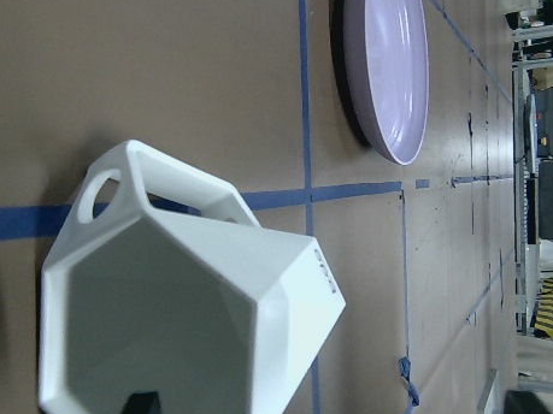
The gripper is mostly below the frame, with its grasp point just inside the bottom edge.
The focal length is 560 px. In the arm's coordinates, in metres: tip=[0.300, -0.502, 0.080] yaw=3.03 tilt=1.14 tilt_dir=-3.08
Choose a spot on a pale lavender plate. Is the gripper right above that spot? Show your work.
Pale lavender plate: at (386, 36)
Spot straight below the gripper: (291, 392)
Offset right in the image ≈ 0.337 m
Offset up in the image ≈ 0.224 m
Image right, in the arm's axes = (cos(yaw), sin(yaw)) = (cos(3.03), sin(3.03)) = (-0.994, 0.111)
Image up, in the arm's axes = (-sin(yaw), cos(yaw)) = (-0.111, -0.994)
Move = offset right × image right + offset up × image up = 0.337 × (-0.994, 0.111) + 0.224 × (-0.111, -0.994) = (-0.360, -0.185) m
Goal = tip + move = (0.300, -0.502) + (-0.360, -0.185) = (-0.060, -0.687) m
Length of the move = √((-0.360)² + (-0.185)²) = 0.405 m
Lined up (within 0.02 m)? 0.405 ≥ 0.02, so no
